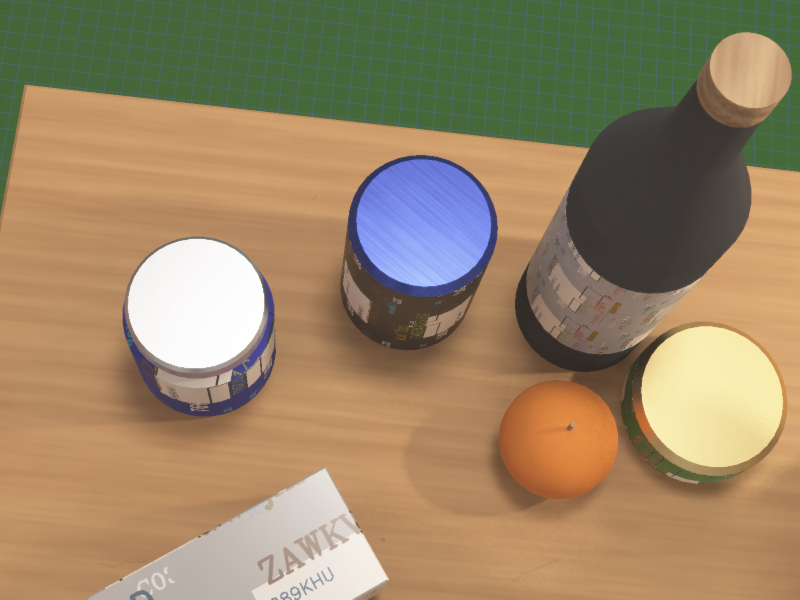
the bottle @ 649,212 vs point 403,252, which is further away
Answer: point 403,252
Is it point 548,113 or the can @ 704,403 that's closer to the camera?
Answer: the can @ 704,403
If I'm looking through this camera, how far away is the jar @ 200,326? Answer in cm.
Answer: 66.6 centimetres
